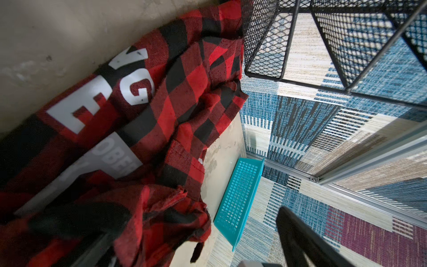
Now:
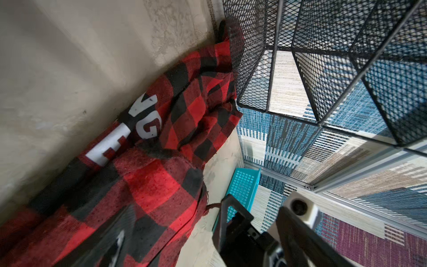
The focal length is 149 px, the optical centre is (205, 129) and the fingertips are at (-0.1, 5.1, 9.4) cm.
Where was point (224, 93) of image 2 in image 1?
[229, 69]
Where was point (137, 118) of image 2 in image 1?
[121, 74]
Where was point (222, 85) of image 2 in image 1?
[227, 58]
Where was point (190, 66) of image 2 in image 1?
[190, 26]
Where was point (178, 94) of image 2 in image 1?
[175, 57]
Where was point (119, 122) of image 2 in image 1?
[95, 74]
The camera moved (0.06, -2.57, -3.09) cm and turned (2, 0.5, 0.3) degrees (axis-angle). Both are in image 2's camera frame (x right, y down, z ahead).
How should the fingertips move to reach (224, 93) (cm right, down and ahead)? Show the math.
In image 1: (229, 69)
Lens distortion: small
Corrected for the turn = (229, 69) rotated by (-2, -0.5, -0.3) degrees = (227, 75)
Shift in y = 75 − 93 = -18 px
Pixels from centre = 75 − 129 = -54 px
Depth = (focal length × move down − pixels from centre × move ahead) / shift = (149 × (-2.57) − (-54) × (-3.09)) / (-18) = (-382.93 − 166.86) / (-18) = -549.79 / (-18) = 30.5 cm
Right of the camera ≈ 4.0 cm
Down from the camera ≈ -6.8 cm
From the fingertips = (right, down, depth) − fingertips = (4.0, -6.8, 30.5) − (-0.1, 5.1, 9.4) = (4.1, -11.9, 21.1) cm
Between the fingers? no
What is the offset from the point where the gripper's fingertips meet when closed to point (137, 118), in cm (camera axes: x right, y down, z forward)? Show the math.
In image 1: (121, 74)
Lens distortion: small
Corrected for the turn = (121, 74) rotated by (-2, -0.5, -0.3) degrees = (120, 80)
Shift in y = 80 − 118 = -38 px
Pixels from centre = 80 − 129 = -49 px
Depth = (focal length × move down − pixels from centre × move ahead) / shift = (149 × (-2.57) − (-49) × (-3.09)) / (-38) = (-382.93 − 151.41) / (-38) = -534.34 / (-38) = 14.1 cm
Right of the camera = (x − centre x) × depth / focal length = (137 − 205) × 14.1 / 149 = -6.4 cm
Down from the camera = (y − centre y) × depth / focal length = (118 − 129) × 14.1 / 149 = -1.0 cm
From the fingertips = (right, down, depth) − fingertips = (-6.4, -1.0, 14.1) − (-0.1, 5.1, 9.4) = (-6.3, -6.1, 4.7) cm
Between the fingers? no
